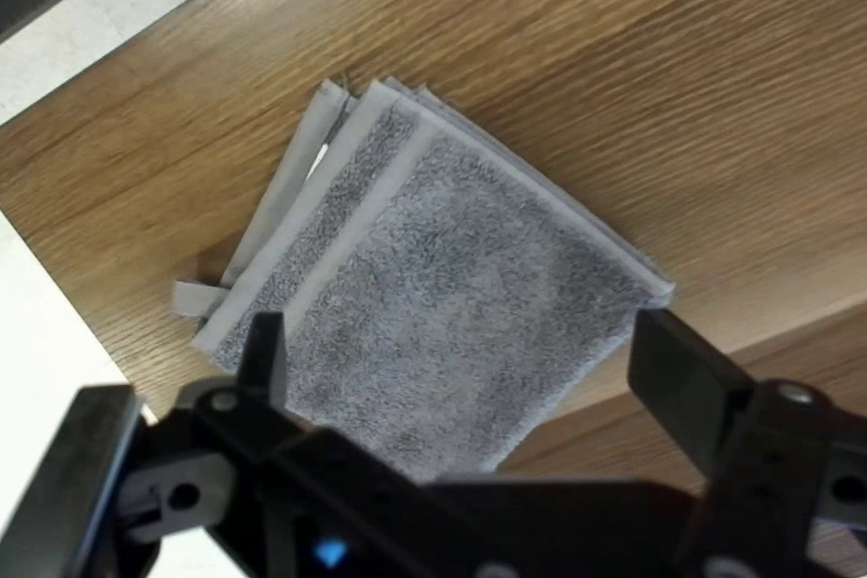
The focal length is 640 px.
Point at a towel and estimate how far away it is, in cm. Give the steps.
Location: (449, 280)
Edges: (299, 188), (544, 418)
Size in pixels = sqrt((544 - 299)^2 + (418 - 188)^2) = 336 px
True size: about 16.2 cm
Depth = focal length * true size / size in pixels = 640 * 16.2 / 336 = 30.9 cm
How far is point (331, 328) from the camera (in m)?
0.330
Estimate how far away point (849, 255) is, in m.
0.308
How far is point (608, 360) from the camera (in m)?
0.342
